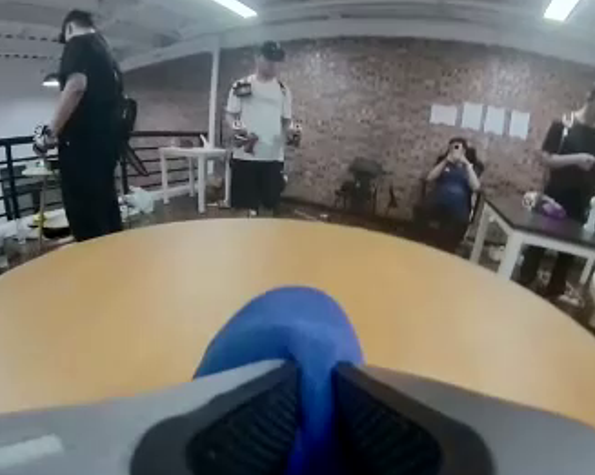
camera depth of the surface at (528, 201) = 133 centimeters
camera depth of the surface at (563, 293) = 153 centimeters
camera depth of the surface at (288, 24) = 319 centimeters
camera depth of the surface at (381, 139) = 315 centimeters
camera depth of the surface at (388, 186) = 325 centimeters
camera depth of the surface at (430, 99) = 276 centimeters
